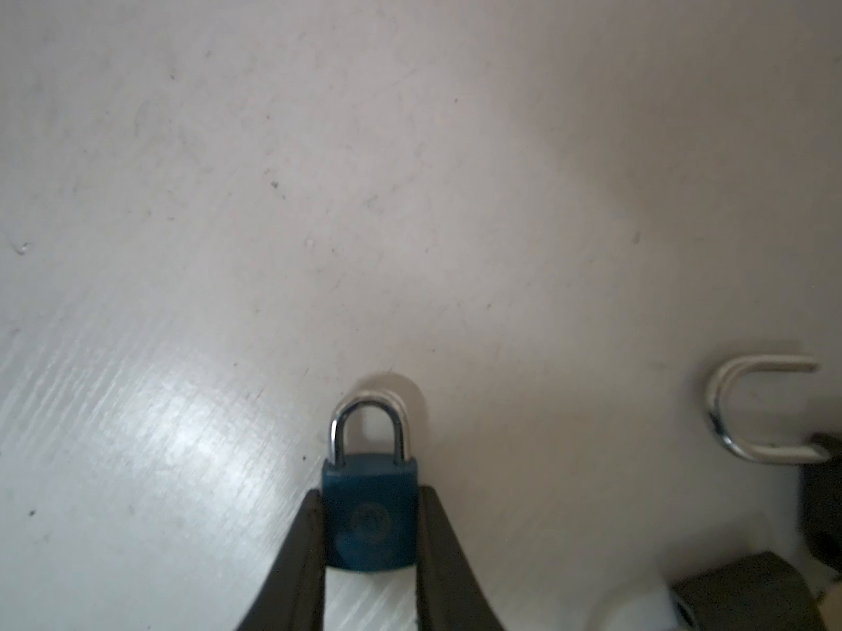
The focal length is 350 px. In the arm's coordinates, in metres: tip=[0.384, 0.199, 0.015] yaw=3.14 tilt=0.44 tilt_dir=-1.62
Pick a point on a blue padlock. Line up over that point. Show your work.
Blue padlock: at (370, 511)
Going straight down, the gripper lands at: (367, 508)
Error right in the picture ≈ 0.000 m
Error up in the picture ≈ 0.004 m
Picture right, in the arm's axes = (cos(yaw), sin(yaw)) = (cos(3.14), sin(3.14)) = (-1.000, 0.002)
Picture up, in the arm's axes = (-sin(yaw), cos(yaw)) = (-0.002, -1.000)
Move = error right * picture right + error up * picture up = 0.000 * (-1.000, 0.002) + 0.004 * (-0.002, -1.000) = (0.000, -0.004) m
New position = tip + move = (0.384, 0.199) + (0.000, -0.004) = (0.384, 0.195) m
Distance to move = sqrt(0.000^2 + (-0.004)^2) = 0.004 m
Lined up before moving (within 0.02 m)? 0.004 < 0.02, so yes
